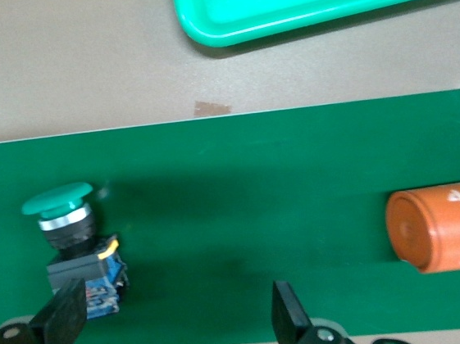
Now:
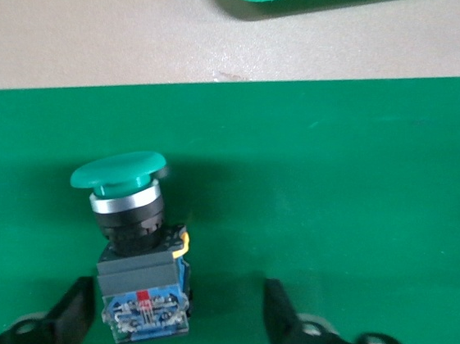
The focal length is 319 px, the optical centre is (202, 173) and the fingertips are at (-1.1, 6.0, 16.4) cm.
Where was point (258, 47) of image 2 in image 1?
[229, 78]
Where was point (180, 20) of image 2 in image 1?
[164, 63]
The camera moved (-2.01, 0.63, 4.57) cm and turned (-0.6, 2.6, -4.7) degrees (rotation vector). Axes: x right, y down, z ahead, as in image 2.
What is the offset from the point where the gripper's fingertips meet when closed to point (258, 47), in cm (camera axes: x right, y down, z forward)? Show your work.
In image 1: (229, 78)
Lens distortion: small
Corrected for the turn = (229, 78) rotated by (0.6, -2.6, 4.7) degrees = (222, 77)
Disparity in x = 222 - 258 = -36 px
Pixels from centre = 222 - 202 = 20 px
Depth = (focal length * move right - pixels from centre * move ahead) / disparity = (319 * (-2.01) - 20 * 4.57) / (-36) = (-641.19 - 91.4) / (-36) = -732.59 / (-36) = 20.3 cm
Right of the camera = (x - centre x) * depth / focal length = (258 - 202) * 20.3 / 319 = 3.6 cm
Down from the camera = (y - centre y) * depth / focal length = (47 - 173) * 20.3 / 319 = -8.0 cm
Offset = (right, down, depth) - fingertips = (3.6, -8.0, 20.3) - (-1.1, 6.0, 16.4) = (4.7, -14.0, 3.9) cm
Between the fingers? no
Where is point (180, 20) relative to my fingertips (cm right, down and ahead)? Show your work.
In image 1: (164, 63)
Lens distortion: small
Corrected for the turn = (164, 63) rotated by (0.6, -2.6, 4.7) degrees = (158, 55)
Disparity in y = 55 - 20 = 35 px
Pixels from centre = 55 - 173 = -118 px
Depth = (focal length * move down - pixels from centre * move ahead) / disparity = (319 * 0.63 - (-118) * 4.57) / 35 = (200.97 - (-539.26)) / 35 = 740.23 / 35 = 21.1 cm
Right of the camera: about -1.5 cm
Down from the camera: about -10.3 cm
Offset = (right, down, depth) - fingertips = (-1.5, -10.3, 21.1) - (-1.1, 6.0, 16.4) = (-0.4, -16.3, 4.7) cm
Between the fingers? no
